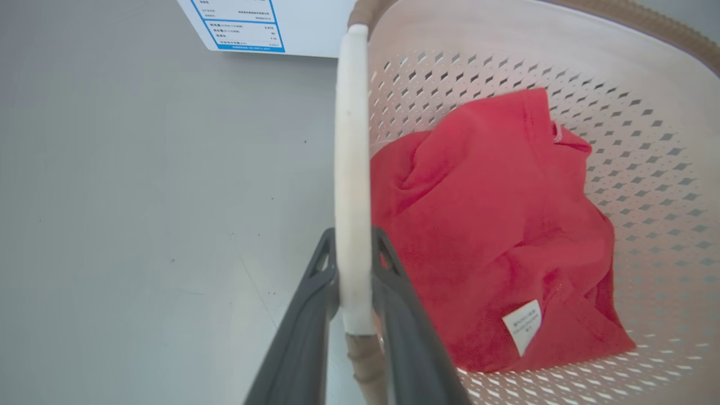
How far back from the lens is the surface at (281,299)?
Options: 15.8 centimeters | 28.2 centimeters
28.2 centimeters

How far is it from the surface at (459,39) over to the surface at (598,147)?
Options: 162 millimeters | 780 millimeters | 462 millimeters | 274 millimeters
162 millimeters

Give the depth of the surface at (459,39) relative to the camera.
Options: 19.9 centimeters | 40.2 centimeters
19.9 centimeters

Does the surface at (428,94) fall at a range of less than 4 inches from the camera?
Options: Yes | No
No

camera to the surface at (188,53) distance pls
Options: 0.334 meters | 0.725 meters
0.334 meters

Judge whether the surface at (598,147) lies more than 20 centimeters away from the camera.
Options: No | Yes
Yes

